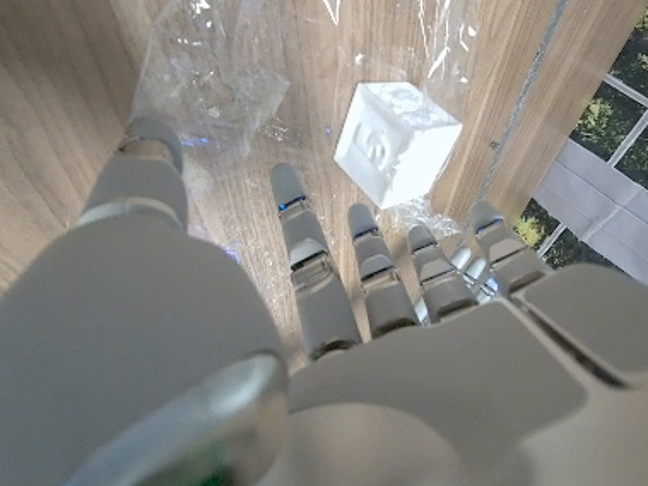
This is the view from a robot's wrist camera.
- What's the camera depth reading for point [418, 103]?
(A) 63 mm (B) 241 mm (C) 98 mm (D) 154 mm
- (B) 241 mm
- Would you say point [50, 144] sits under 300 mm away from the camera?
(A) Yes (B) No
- (A) Yes
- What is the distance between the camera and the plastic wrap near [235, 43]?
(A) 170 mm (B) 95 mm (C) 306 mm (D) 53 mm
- (A) 170 mm
